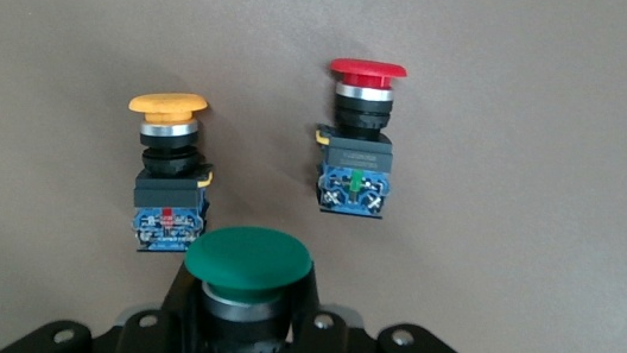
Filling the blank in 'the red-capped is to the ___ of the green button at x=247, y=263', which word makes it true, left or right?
Right.
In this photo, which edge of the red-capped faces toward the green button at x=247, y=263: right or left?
Left.
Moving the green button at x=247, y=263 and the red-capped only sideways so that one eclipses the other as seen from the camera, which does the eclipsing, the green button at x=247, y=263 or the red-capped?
The green button.
